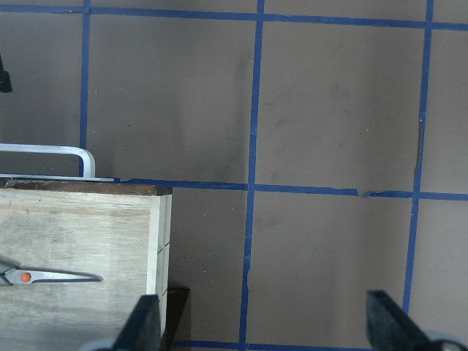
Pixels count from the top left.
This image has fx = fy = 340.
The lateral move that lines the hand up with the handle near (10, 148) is 9 in to the left.
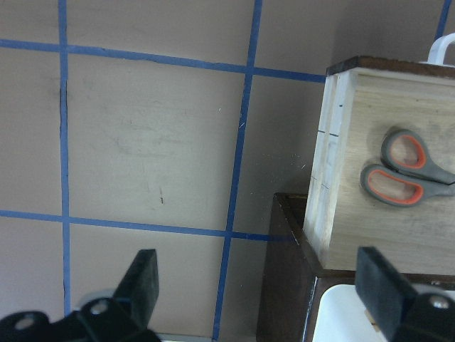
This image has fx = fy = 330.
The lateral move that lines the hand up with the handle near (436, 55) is 7 in to the right.
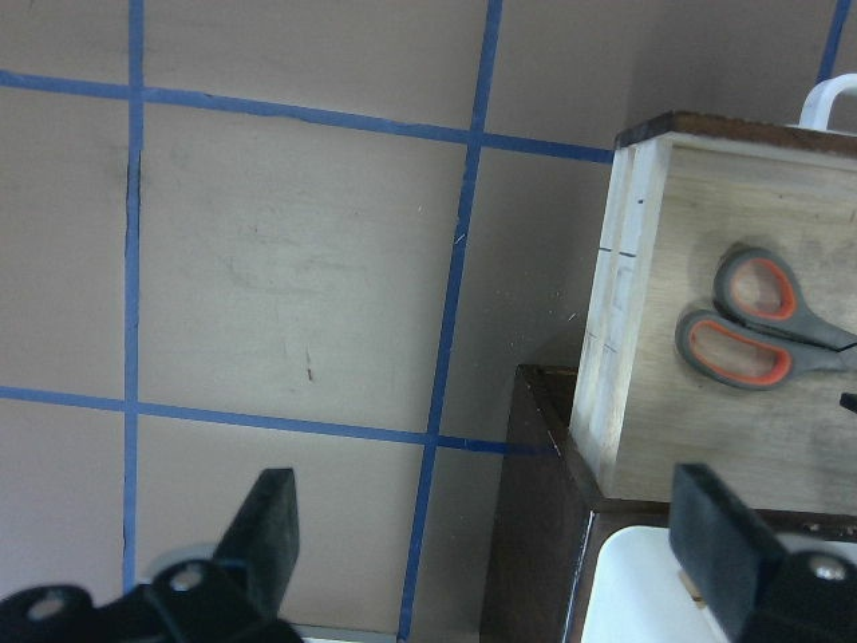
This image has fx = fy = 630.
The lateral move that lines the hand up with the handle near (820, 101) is 7 in to the right.
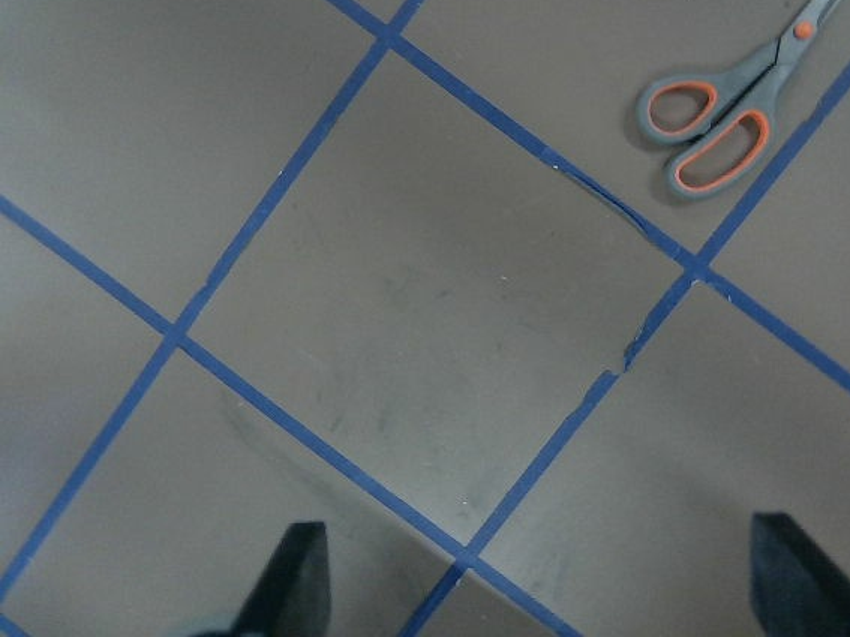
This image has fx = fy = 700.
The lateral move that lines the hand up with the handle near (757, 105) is 6 in to the right.
